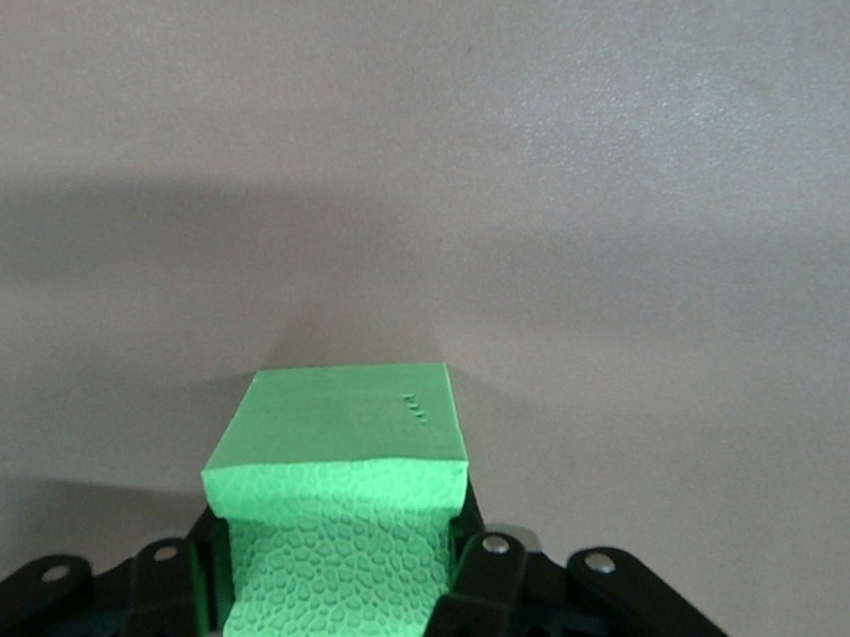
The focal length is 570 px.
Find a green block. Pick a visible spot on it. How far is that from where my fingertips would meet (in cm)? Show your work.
Where the fingertips would meet: pixel (347, 494), depth ≈ 16.4 cm
Green block: pixel (337, 472), depth ≈ 11.8 cm
Forward = object depth - fingertip depth = 11.8 - 16.4 = -4.6 cm
Right of the fingertips ≈ 0.1 cm
Down from the fingertips ≈ -2.1 cm
Straight-line distance = sqrt(forward^2 + right^2 + down^2) = sqrt((-4.6)^2 + 0.1^2 + (-2.1)^2) = 5.1 cm
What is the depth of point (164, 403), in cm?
18.5
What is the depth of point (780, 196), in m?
0.168
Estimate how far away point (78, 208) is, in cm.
17.3
